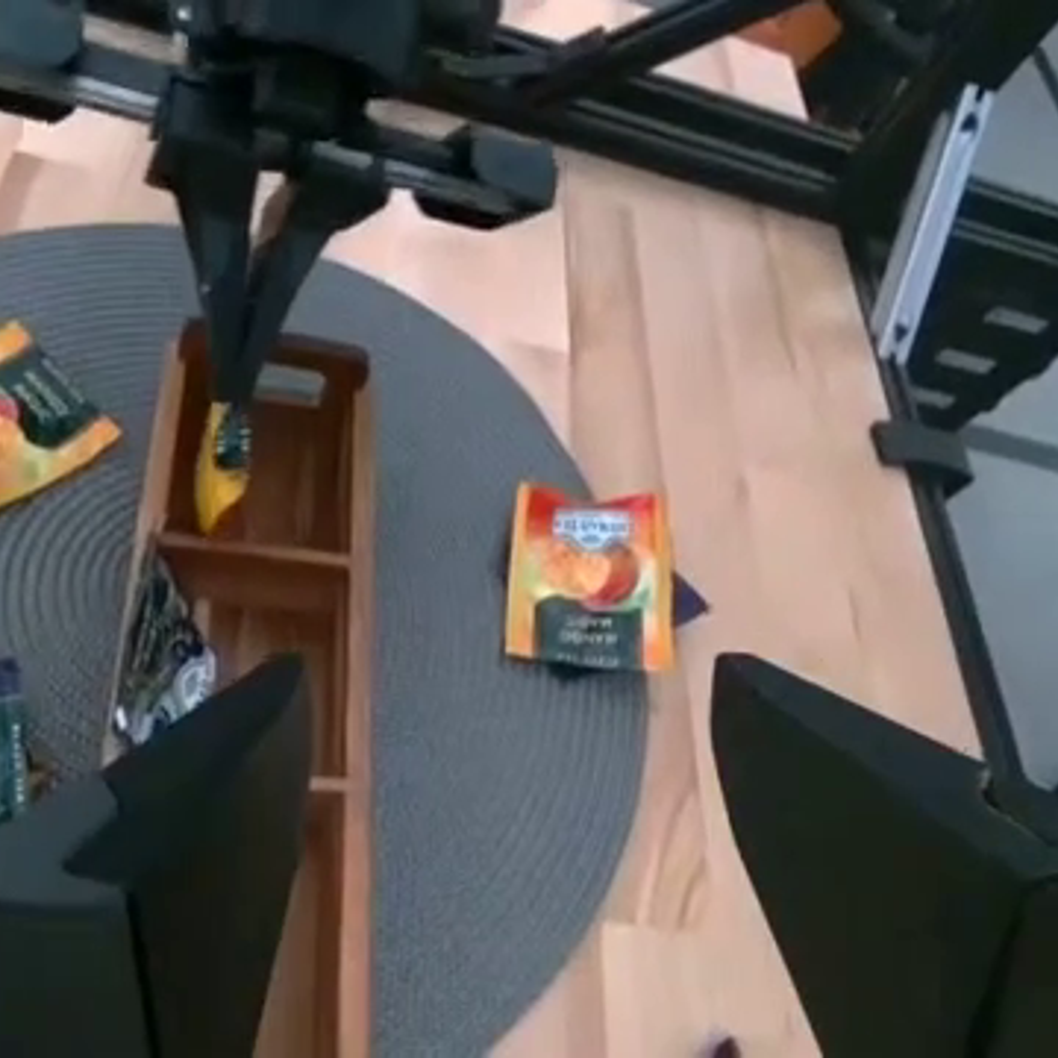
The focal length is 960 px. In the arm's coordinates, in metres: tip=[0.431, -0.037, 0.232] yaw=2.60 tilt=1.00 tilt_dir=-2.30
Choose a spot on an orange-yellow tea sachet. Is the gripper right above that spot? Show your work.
Orange-yellow tea sachet: at (589, 553)
Going straight down, the gripper lands at: (256, 1026)
Gap right in the picture ≈ 0.115 m
Gap up in the picture ≈ 0.175 m
Picture right, in the arm's axes = (cos(yaw), sin(yaw)) = (cos(2.60), sin(2.60)) = (-0.857, 0.516)
Picture up, in the arm's axes = (-sin(yaw), cos(yaw)) = (-0.516, -0.857)
Move = gap right * picture right + gap up * picture up = 0.115 * (-0.857, 0.516) + 0.175 * (-0.516, -0.857) = (-0.189, -0.091) m
New position = tip + move = (0.431, -0.037) + (-0.189, -0.091) = (0.242, -0.128) m
Distance to move = sqrt((-0.189)^2 + (-0.091)^2) = 0.210 m
Lined up (within 0.02 m)? 0.210 >= 0.02, so no
